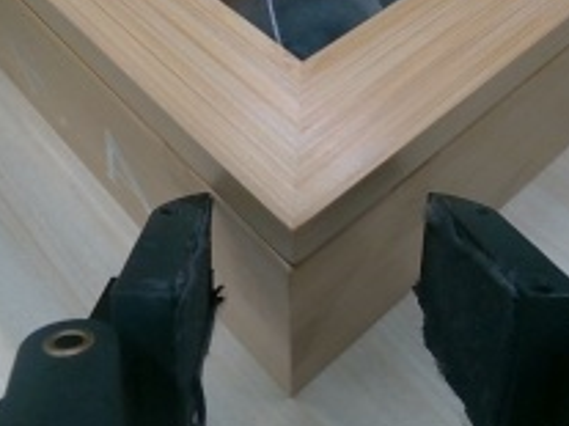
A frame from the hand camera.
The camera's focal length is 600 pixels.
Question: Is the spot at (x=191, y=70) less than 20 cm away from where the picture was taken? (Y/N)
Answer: Y

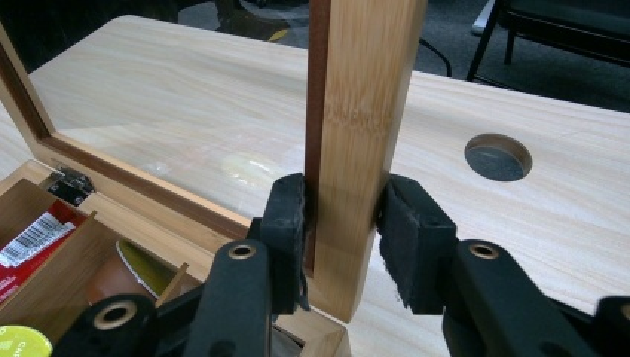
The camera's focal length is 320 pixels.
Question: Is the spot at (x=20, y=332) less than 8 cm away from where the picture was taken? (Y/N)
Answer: N

